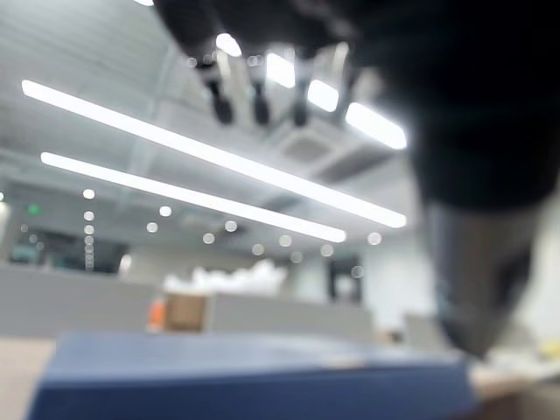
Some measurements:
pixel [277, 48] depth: 80mm
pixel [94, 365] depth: 105mm
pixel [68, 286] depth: 864mm
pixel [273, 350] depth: 165mm
